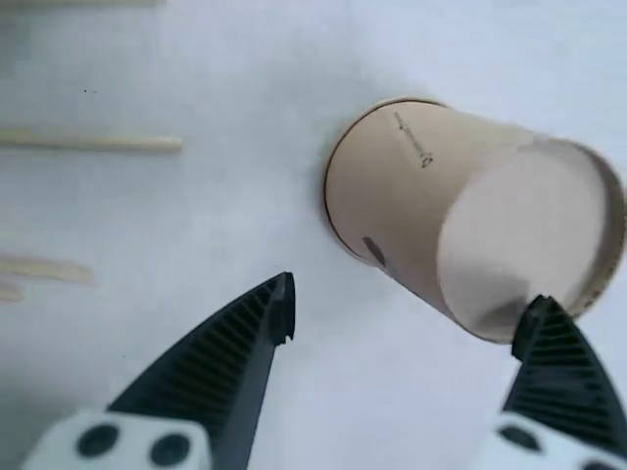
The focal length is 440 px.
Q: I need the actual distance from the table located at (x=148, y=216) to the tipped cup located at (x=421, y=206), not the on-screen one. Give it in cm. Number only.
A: 11.4
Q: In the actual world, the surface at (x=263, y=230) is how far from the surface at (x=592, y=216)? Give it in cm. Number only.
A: 11.9
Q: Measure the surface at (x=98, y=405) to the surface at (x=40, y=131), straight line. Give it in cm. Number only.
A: 11.9
